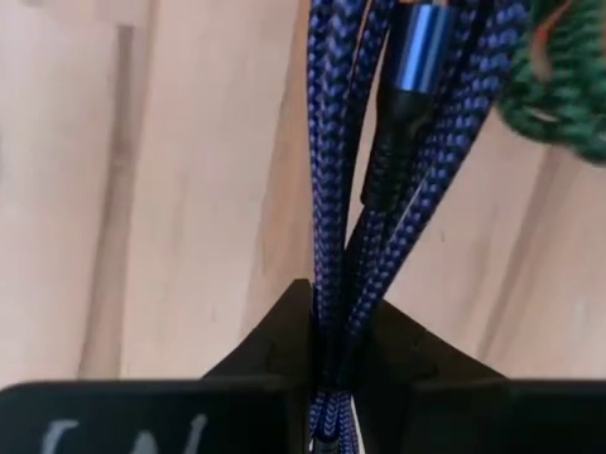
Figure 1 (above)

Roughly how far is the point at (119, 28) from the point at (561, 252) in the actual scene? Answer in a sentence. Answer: The vector from the point at (119, 28) to the point at (561, 252) has a length of 0.171 m.
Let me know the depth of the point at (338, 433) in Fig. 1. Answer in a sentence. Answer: The depth of the point at (338, 433) in Fig. 1 is 0.085 m.
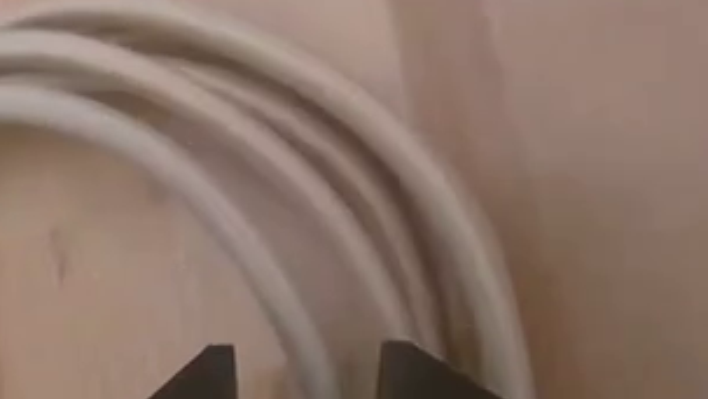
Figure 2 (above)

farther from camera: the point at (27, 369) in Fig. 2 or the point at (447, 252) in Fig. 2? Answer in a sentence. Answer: Of the point at (27, 369) in Fig. 2 and the point at (447, 252) in Fig. 2, the one sitting further away is the point at (27, 369) in Fig. 2.
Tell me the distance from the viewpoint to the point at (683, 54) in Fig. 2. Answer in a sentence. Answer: The point at (683, 54) in Fig. 2 lies at roughly 0.119 m from the camera.
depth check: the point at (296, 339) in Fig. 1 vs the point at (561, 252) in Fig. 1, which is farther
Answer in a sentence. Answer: Between the point at (296, 339) in Fig. 1 and the point at (561, 252) in Fig. 1, the one lying at greater depth is the point at (561, 252) in Fig. 1.
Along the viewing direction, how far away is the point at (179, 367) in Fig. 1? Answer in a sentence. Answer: Looking through the camera, the point at (179, 367) in Fig. 1 is about 0.153 m away.
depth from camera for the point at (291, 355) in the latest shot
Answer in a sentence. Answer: The point at (291, 355) in the latest shot sits 0.116 m from the camera.
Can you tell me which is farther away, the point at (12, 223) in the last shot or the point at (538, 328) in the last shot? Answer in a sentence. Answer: Comparing the point at (12, 223) in the last shot with the point at (538, 328) in the last shot, the object at greater depth is the point at (12, 223) in the last shot.
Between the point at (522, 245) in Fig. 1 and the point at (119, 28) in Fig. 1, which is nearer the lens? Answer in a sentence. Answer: Between the point at (522, 245) in Fig. 1 and the point at (119, 28) in Fig. 1, the nearer to the camera turns out to be the point at (119, 28) in Fig. 1.
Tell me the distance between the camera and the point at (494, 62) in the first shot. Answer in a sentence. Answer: Measured from the camera, the point at (494, 62) in the first shot is 0.054 m away.
